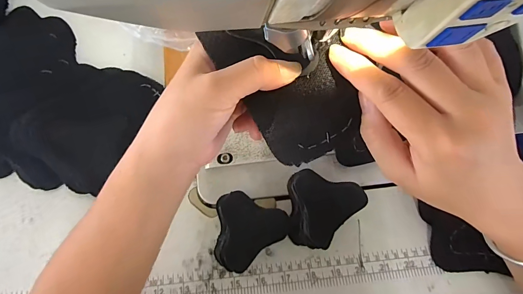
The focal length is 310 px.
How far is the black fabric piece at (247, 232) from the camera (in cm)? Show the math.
Edge pixels: (240, 191), (240, 273)
True span ≈ 8.5 cm
Span in pixels = 273 - 191 = 82 px
Distance from the camera = focal length * true span / span in pixels = 310 * 8.5 / 82 = 32.1 cm
